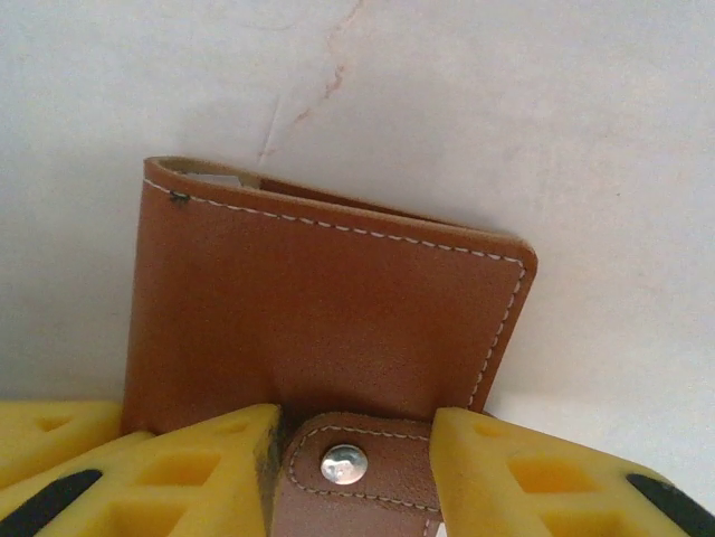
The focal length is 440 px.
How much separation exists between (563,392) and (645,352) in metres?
0.020

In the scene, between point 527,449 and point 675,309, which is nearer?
point 527,449

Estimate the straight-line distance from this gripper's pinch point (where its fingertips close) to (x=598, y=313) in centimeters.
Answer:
5.7

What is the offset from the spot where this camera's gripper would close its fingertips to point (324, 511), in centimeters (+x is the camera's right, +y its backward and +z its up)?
(-0.8, -0.1, -1.9)

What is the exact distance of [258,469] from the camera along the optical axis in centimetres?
7.5

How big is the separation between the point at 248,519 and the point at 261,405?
0.022 meters

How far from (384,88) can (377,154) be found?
12 mm

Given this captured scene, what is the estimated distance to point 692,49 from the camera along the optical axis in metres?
0.080

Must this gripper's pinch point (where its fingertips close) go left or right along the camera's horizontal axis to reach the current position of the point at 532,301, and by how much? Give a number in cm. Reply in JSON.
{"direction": "right", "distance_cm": 3.7}

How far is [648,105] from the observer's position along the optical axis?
0.083 metres

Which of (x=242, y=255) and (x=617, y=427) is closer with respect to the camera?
(x=242, y=255)

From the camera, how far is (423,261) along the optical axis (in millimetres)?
78

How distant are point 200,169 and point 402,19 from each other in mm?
48

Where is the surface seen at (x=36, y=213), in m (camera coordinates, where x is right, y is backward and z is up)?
(-0.068, -0.093, 0.012)

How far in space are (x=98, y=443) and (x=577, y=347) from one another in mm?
106

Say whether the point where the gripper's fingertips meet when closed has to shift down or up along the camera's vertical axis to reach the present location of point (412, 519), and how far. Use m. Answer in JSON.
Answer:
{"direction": "down", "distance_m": 0.022}

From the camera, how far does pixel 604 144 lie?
85 millimetres

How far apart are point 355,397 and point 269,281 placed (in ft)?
0.097

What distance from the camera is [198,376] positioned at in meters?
0.085

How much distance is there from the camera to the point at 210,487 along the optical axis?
6.1 centimetres

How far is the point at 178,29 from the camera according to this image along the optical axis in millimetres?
81

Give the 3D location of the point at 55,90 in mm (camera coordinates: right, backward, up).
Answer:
(-59, -85, 35)

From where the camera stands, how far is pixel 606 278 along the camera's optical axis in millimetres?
93

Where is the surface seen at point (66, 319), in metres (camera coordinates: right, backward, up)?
(-0.067, -0.100, -0.012)
